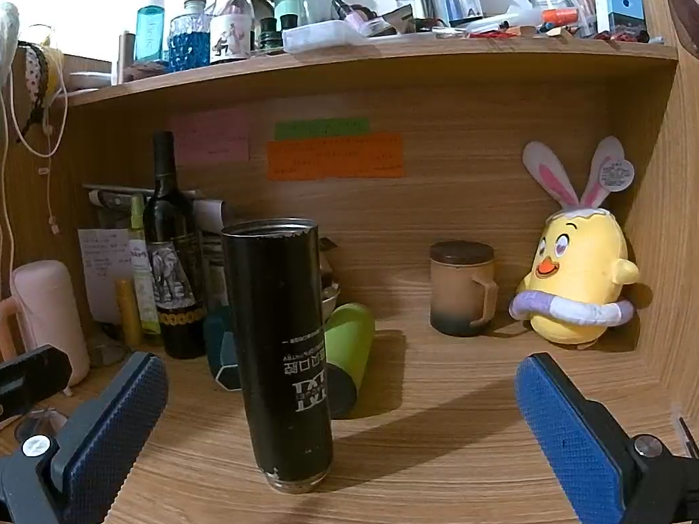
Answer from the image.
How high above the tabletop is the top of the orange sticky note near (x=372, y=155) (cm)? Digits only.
26.5
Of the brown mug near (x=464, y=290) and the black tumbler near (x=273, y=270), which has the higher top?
black tumbler
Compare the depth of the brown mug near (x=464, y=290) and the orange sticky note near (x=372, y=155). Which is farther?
orange sticky note
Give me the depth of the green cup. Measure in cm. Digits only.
45.6
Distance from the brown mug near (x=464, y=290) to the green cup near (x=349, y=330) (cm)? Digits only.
16.8
